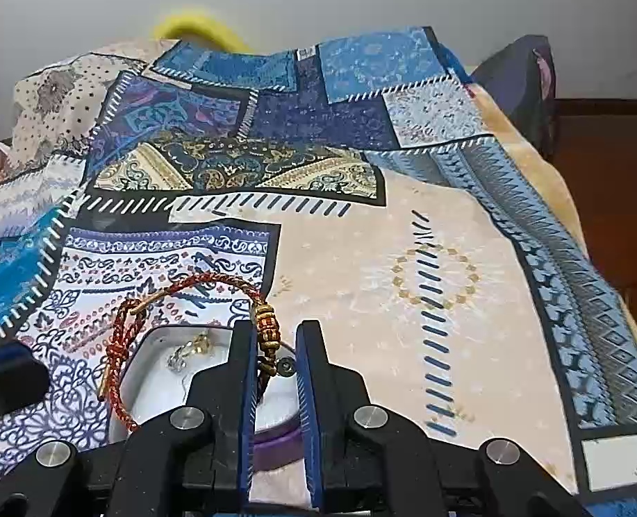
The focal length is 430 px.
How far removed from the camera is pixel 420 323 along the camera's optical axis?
0.767 ft

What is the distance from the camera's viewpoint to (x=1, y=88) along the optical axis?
49.69 inches

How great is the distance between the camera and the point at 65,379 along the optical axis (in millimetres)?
223

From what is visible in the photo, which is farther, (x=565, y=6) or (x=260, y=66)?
(x=565, y=6)

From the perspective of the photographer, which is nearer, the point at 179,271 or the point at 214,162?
the point at 179,271

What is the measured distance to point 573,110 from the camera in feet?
4.901

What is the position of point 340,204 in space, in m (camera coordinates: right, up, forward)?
(0.016, 0.039, 0.311)

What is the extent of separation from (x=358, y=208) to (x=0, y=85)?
1713 mm

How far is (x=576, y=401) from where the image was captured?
0.180 m

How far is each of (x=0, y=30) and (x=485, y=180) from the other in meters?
1.685

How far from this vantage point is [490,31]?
127.0 centimetres

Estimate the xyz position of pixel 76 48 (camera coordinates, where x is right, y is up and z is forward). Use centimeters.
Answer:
(-84.8, 74.5, 121.2)

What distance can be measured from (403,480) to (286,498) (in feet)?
0.418

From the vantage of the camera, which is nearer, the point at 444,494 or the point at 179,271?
the point at 444,494

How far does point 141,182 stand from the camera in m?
0.327

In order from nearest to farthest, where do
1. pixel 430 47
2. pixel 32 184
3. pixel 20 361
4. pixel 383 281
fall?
pixel 20 361
pixel 383 281
pixel 32 184
pixel 430 47

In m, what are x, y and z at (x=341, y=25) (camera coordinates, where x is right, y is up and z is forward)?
(0.092, 0.756, 1.254)

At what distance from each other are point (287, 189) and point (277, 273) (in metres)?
0.070

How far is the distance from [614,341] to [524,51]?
49.09 inches

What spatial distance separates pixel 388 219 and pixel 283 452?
0.604ft

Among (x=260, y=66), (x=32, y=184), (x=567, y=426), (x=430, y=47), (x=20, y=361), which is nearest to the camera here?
(x=20, y=361)

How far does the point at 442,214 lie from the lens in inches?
12.09

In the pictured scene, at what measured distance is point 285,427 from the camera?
171mm
